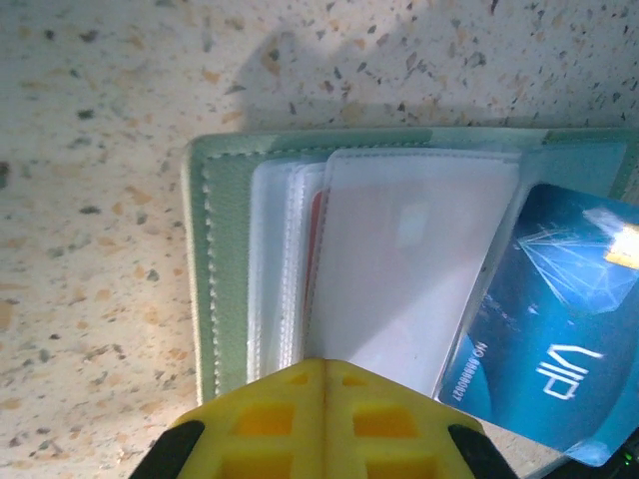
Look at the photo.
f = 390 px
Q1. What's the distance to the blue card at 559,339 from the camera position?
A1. Approx. 111 mm

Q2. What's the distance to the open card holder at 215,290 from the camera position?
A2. Approx. 77 mm

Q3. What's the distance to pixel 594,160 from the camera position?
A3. Approx. 130 mm

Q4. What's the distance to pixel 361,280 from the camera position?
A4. Approx. 92 mm

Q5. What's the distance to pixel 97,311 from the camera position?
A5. Approx. 74 mm

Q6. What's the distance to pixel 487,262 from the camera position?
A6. Approx. 117 mm

